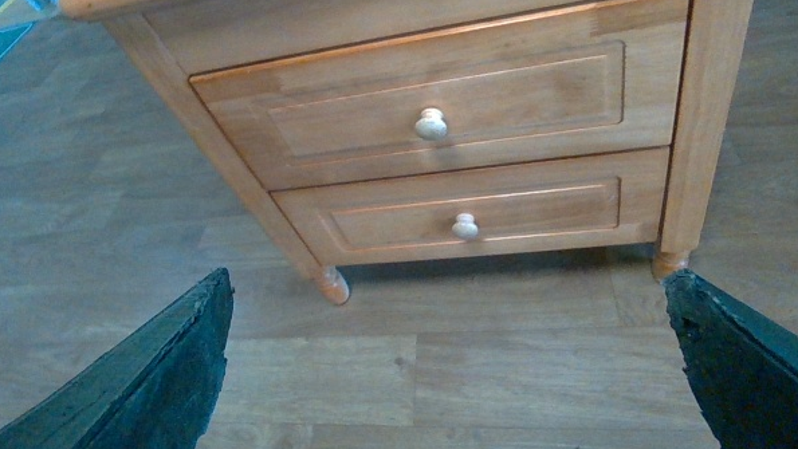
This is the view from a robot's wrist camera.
the drawer at pixel (574, 81) lateral offset from the fingertips: 124mm right
the dresser at pixel (437, 47) L/R of the jaws: right
the drawer at pixel (574, 81) forward offset from the gripper tips along the gripper's pointing direction: 297mm
fingertip plane to the dresser at pixel (437, 47): 299mm
the round knob at pixel (431, 127) axial distance ahead of gripper: 300mm
